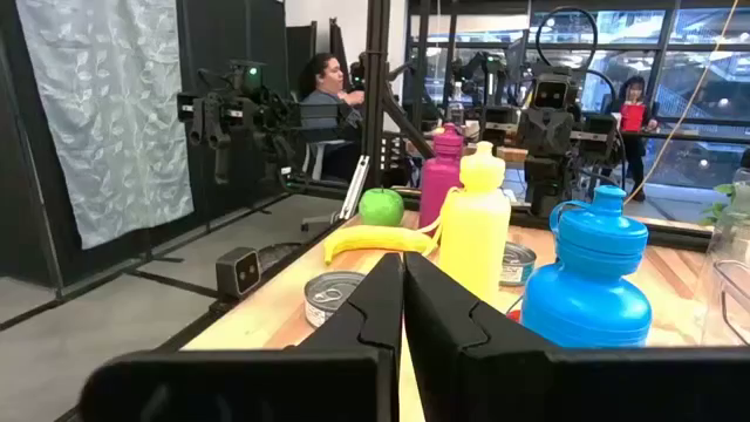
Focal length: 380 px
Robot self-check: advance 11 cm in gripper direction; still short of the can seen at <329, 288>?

Yes

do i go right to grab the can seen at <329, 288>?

No

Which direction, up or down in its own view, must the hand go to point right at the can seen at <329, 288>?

Camera frame says down.

